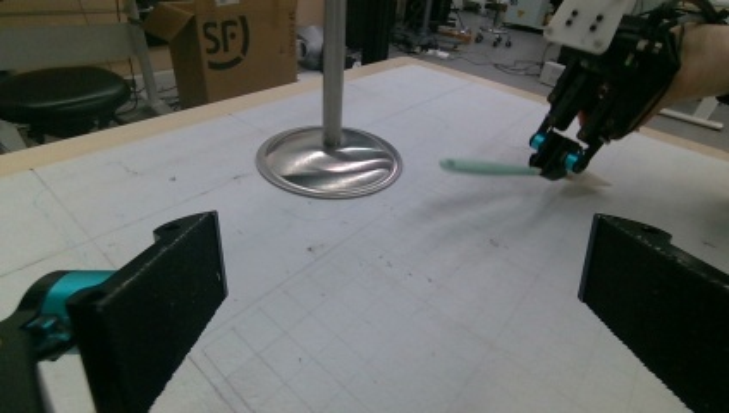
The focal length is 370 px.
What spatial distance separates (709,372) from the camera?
6.2 centimetres

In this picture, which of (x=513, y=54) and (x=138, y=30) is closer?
(x=138, y=30)

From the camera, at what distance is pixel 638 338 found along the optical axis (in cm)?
7.5

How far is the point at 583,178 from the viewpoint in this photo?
0.41 m

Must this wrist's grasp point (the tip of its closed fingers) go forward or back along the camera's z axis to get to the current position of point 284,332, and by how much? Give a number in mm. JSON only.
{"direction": "forward", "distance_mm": 107}

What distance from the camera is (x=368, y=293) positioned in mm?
250

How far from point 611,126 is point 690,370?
12.04 inches

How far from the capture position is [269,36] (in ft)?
5.74

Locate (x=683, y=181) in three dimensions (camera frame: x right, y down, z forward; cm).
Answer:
(37.2, -2.9, 43.2)

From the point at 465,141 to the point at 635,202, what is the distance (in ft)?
0.62

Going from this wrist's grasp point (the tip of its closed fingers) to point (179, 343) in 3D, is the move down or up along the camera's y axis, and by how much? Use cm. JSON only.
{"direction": "down", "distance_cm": 1.9}

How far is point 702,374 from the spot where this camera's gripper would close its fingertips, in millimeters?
73

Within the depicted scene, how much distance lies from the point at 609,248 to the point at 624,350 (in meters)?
0.20

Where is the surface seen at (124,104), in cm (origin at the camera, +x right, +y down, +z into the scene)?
(-69.0, -29.5, 106.5)

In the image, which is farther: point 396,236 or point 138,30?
point 138,30

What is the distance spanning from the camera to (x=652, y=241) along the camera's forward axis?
0.07 metres

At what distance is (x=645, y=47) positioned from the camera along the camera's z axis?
27.0 centimetres

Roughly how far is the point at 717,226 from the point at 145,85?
2.13 meters

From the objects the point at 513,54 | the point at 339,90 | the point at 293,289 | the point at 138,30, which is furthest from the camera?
the point at 513,54

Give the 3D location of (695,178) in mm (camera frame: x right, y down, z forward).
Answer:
(396, -34, 444)

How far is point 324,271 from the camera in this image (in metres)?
0.26

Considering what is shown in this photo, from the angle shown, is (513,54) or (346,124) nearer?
(346,124)

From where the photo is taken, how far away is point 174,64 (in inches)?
66.86

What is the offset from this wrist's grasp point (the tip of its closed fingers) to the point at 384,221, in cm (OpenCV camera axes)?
(0.7, 0.5, 20.4)

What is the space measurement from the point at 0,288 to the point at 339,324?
0.685 feet

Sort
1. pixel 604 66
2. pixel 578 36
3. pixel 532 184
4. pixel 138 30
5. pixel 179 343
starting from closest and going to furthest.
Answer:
pixel 179 343 → pixel 578 36 → pixel 604 66 → pixel 532 184 → pixel 138 30

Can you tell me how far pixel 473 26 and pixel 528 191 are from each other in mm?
4287
